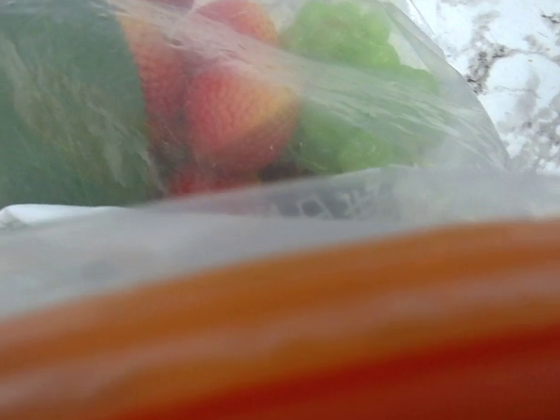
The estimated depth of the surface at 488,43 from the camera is 10.1 inches.
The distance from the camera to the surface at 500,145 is 9.1 inches.
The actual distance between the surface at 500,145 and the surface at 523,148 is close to 0.8 inches.
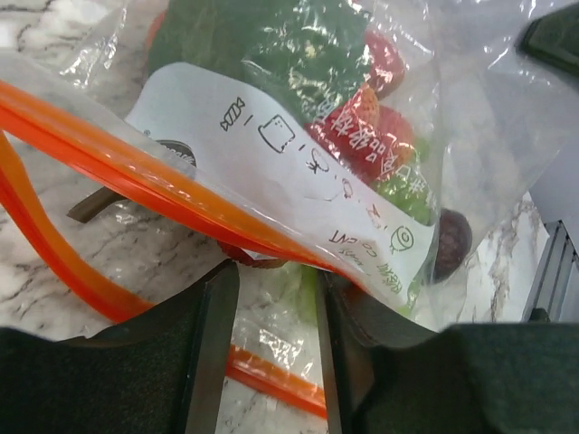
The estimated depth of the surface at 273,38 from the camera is 4.9 inches.
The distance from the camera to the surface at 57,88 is 5.3 inches.
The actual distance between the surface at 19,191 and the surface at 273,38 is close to 4.0 inches.
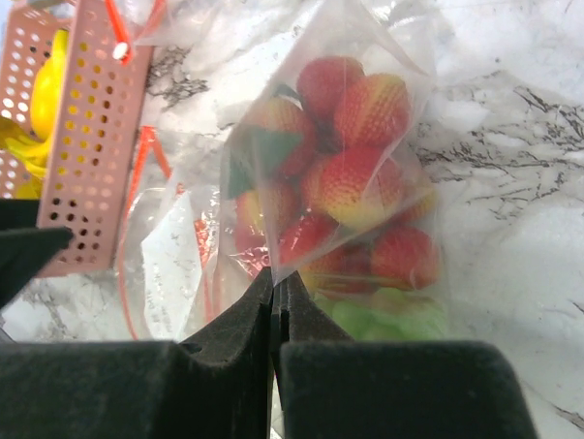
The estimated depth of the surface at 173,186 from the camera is 14.6 inches.
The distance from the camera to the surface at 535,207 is 7.4 inches.
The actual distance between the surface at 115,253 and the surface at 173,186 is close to 4.9 inches.
